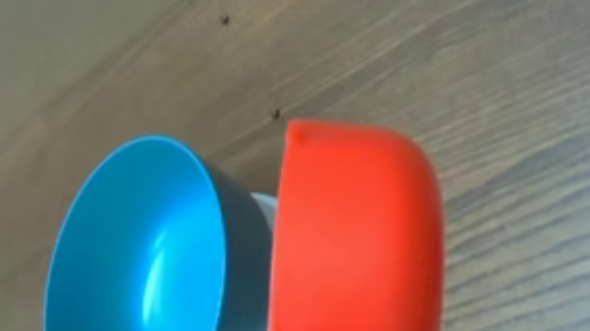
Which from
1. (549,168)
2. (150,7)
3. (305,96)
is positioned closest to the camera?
(549,168)

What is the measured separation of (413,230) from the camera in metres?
0.103

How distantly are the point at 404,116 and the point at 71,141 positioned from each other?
15.08 inches

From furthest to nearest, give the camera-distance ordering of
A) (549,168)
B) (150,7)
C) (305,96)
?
(150,7) > (305,96) > (549,168)

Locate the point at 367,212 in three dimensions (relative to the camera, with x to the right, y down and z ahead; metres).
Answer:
(0.011, 0.007, 0.103)

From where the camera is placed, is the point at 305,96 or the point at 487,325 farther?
the point at 305,96

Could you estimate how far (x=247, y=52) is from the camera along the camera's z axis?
509mm

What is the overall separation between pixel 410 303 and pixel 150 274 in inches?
14.13

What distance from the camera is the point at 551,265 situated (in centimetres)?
31.2

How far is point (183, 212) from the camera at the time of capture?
42.8 centimetres

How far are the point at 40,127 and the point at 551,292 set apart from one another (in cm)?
56.7

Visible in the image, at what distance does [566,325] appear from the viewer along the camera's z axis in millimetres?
300

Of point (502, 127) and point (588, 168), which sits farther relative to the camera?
point (502, 127)

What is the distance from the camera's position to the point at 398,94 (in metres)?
0.402

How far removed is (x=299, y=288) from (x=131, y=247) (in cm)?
35.3

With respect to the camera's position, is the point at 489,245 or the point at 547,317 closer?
the point at 547,317

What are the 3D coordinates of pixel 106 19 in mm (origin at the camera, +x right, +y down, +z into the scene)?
(-166, -127, 602)

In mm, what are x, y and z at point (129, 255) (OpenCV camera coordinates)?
(-108, 60, 436)

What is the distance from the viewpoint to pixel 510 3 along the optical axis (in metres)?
0.371

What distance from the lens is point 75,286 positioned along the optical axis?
419 mm

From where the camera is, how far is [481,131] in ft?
1.177

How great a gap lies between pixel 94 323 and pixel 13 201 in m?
0.346

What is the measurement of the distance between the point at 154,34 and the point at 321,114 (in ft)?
0.767
